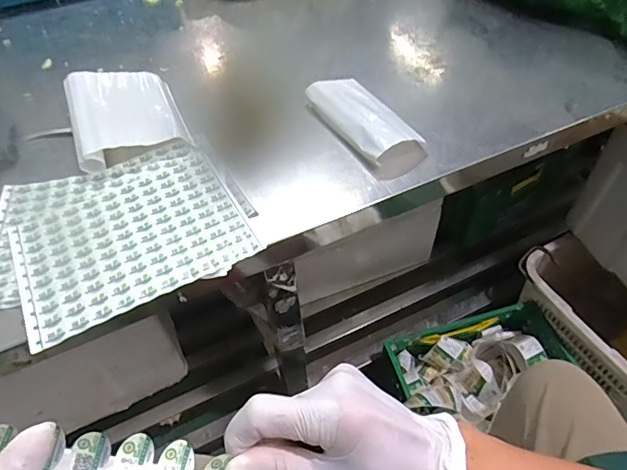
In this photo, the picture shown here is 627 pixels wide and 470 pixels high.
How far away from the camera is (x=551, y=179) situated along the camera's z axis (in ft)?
4.435

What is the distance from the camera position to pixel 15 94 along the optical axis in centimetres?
84.6

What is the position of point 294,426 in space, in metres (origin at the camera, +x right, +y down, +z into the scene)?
(-0.009, 0.095, 0.225)

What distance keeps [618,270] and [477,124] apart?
56.2 cm

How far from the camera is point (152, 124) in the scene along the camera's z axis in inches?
28.18

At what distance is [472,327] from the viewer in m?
1.147

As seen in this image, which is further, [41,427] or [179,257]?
[179,257]

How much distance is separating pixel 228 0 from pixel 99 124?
540 mm

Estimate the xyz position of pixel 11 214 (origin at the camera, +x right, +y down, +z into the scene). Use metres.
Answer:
(-0.425, -0.029, 0.638)

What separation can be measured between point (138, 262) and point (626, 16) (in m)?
0.919

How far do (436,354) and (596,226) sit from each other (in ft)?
1.595

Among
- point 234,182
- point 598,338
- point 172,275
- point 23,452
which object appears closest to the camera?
point 23,452

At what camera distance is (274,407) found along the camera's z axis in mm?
228

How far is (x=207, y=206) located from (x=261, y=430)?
44.7 cm

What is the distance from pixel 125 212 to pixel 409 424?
511 millimetres

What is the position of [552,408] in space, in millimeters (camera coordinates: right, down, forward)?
(271, 196, 515)

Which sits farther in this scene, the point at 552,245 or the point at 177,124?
the point at 552,245

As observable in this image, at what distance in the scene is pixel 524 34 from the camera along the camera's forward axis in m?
0.871

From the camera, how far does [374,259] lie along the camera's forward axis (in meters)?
1.260

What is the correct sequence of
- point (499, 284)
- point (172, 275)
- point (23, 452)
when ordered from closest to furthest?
point (23, 452) < point (172, 275) < point (499, 284)

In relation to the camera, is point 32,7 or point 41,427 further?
point 32,7

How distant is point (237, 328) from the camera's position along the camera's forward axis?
4.072 ft

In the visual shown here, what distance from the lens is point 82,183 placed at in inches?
26.43
